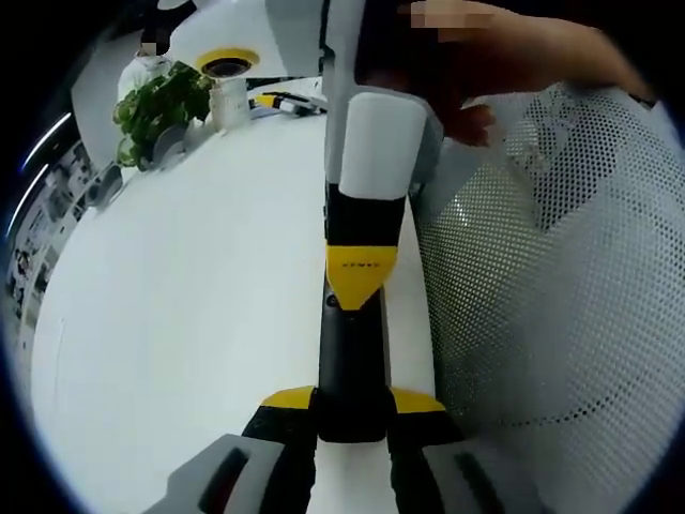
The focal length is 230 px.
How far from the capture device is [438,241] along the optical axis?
0.185m

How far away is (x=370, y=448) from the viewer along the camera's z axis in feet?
0.341

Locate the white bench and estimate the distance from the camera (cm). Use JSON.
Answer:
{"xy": [193, 310], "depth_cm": 15.4}

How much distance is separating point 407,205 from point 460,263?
89mm

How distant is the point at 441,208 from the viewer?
185 mm

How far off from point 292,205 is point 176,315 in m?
0.158

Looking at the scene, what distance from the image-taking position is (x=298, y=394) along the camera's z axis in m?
0.089

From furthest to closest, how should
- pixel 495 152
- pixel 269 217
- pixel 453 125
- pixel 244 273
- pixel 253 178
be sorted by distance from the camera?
pixel 253 178 → pixel 269 217 → pixel 244 273 → pixel 495 152 → pixel 453 125

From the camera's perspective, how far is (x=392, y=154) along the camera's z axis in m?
0.052

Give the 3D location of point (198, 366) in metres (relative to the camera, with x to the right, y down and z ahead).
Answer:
(-0.116, 0.069, 0.128)

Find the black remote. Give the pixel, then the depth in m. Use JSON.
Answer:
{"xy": [350, 359], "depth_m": 0.123}

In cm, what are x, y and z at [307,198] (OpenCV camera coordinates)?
(-4.9, -7.9, 22.5)

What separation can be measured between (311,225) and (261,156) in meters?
0.193

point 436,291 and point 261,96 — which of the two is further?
point 261,96

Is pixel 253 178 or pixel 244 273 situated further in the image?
pixel 253 178

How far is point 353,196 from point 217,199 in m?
0.256

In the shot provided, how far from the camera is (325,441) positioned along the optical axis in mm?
102

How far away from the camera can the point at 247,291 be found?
0.164 metres

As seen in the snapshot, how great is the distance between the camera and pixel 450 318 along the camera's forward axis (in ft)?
0.514
